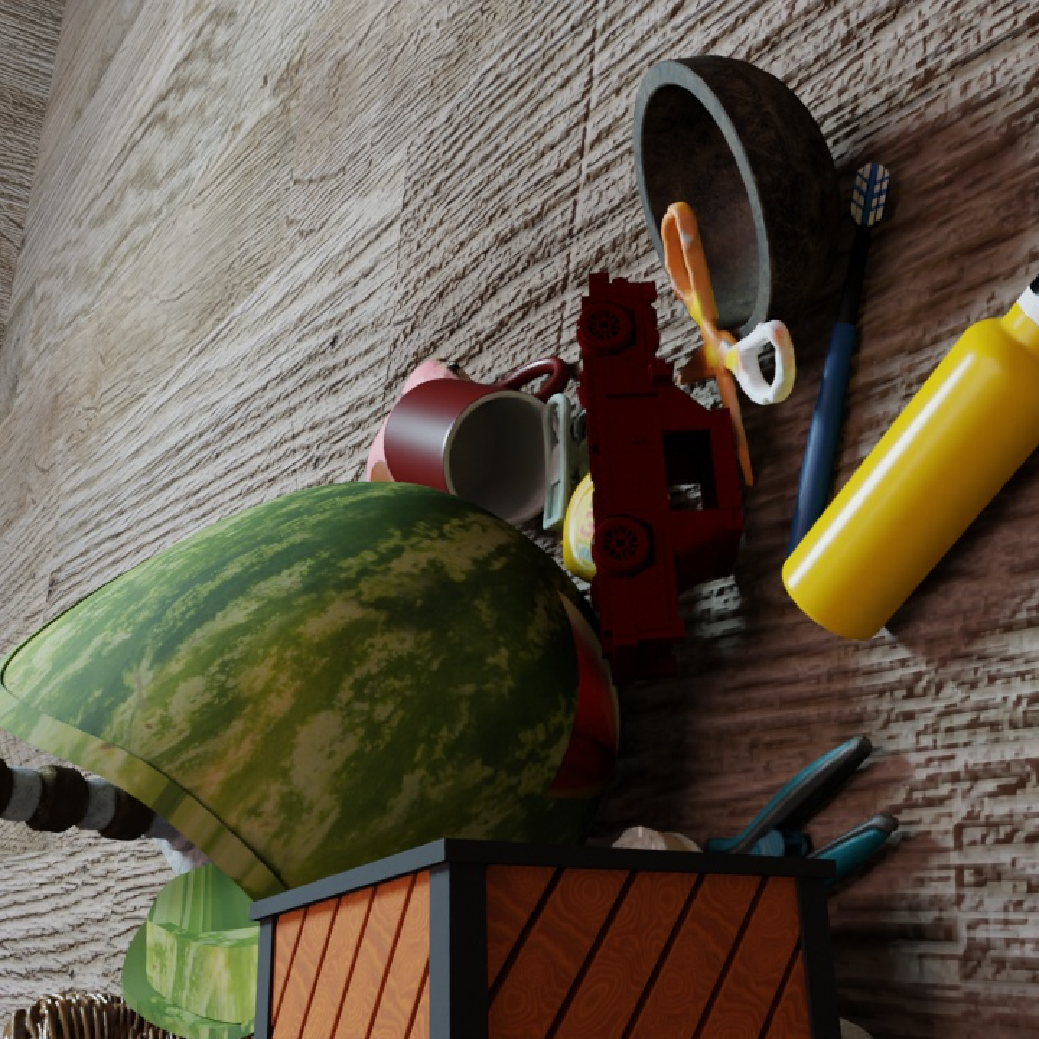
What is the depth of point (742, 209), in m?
0.528
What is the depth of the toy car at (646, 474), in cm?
56.7
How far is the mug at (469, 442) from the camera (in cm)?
72.9
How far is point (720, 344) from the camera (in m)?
0.550
